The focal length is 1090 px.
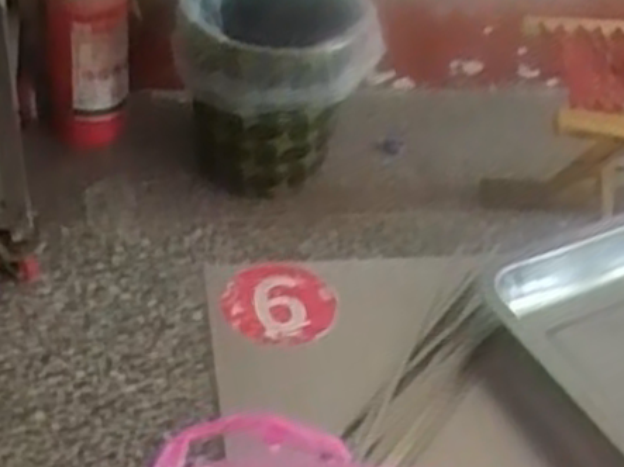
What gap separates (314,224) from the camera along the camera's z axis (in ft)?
4.84

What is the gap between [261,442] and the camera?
53.8 centimetres

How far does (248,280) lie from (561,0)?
3.590 feet

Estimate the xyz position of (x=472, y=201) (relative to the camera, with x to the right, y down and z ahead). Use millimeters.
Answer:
(228, -45, 1561)

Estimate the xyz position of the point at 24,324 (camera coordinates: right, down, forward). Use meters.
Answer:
(-0.344, 0.109, 1.293)

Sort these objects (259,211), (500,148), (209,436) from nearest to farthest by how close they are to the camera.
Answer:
(209,436), (259,211), (500,148)

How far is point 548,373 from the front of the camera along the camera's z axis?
0.70 metres

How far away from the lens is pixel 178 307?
1.35 metres

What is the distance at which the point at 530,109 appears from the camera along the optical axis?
1.73 metres

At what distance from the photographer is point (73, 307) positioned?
1.31 m

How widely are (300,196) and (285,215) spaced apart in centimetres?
3.6

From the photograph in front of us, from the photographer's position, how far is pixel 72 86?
1.51m

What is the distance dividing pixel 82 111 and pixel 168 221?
0.790 ft

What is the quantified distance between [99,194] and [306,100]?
0.32 meters

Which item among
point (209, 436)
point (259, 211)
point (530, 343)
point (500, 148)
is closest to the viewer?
point (209, 436)

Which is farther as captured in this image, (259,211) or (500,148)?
(500,148)

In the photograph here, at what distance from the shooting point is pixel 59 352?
4.150 ft

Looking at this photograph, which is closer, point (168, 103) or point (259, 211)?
point (259, 211)

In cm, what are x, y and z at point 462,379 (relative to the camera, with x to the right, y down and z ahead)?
(9.5, 9.2, 69.5)

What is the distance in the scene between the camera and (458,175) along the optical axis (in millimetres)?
1620

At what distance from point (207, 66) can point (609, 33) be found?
507 mm

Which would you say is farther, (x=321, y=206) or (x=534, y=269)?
(x=321, y=206)

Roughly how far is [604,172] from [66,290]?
2.255 ft
